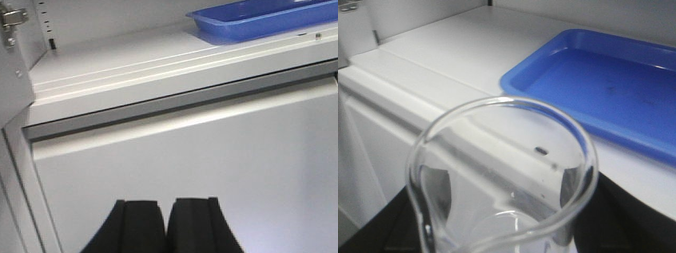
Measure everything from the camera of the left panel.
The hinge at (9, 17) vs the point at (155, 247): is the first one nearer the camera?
No
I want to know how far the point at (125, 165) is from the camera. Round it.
Estimated at 52 cm.
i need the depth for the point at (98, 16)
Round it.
89 cm from the camera.
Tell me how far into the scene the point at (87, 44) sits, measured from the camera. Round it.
Depth: 86 cm.
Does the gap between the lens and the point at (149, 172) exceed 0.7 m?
No
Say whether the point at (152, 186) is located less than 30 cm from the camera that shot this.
No
